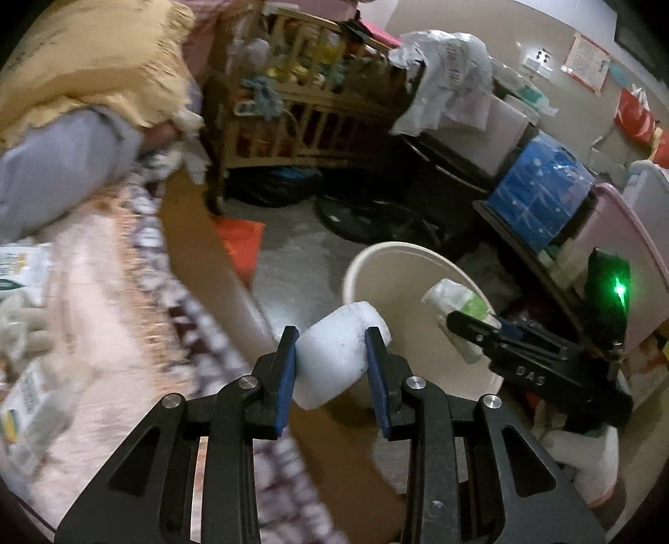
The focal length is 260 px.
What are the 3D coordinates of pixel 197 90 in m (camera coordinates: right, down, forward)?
(-0.360, -0.492, 0.496)

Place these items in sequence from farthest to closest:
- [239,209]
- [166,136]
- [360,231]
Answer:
[360,231]
[239,209]
[166,136]

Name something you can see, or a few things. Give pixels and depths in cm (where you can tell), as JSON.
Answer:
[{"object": "cream trash bin", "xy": [418, 251], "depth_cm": 40.1}, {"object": "wooden crib", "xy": [301, 105], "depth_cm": 81.3}, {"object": "pink bed cover", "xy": [96, 335]}, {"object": "white foam block", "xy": [341, 356], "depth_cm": 11.9}, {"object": "box", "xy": [29, 402]}]

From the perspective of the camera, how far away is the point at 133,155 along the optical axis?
23.6 centimetres

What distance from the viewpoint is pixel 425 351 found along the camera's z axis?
0.475 m

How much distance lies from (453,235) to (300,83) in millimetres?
826

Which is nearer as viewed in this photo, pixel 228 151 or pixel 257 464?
pixel 257 464

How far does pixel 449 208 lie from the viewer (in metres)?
1.243

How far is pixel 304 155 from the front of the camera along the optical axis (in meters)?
1.013

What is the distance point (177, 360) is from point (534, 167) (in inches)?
40.04

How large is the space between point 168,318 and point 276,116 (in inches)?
32.66

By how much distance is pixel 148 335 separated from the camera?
173 millimetres

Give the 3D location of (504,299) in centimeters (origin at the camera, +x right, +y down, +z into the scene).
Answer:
(65.7, 10.0, 81.5)

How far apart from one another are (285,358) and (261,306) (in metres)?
0.711

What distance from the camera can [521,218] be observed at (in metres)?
0.694

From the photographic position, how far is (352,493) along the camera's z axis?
149mm

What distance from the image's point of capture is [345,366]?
0.117 metres

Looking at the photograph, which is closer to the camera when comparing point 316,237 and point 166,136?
point 166,136
